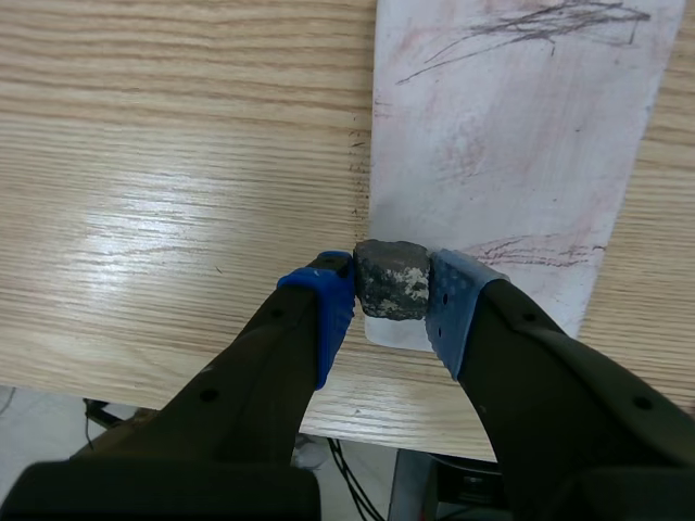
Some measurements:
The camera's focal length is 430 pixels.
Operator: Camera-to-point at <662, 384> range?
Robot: 0.138 m.
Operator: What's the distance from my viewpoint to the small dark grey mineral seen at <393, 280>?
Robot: 0.126 m.
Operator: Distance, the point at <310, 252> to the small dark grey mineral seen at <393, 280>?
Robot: 0.028 m.
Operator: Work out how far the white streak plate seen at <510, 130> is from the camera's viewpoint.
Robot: 0.100 m.
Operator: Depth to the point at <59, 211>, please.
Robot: 0.142 m.
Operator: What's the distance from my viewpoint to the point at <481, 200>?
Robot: 0.108 m.
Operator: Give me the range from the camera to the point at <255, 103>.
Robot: 0.116 m.
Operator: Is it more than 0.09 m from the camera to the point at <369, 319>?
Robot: Yes.
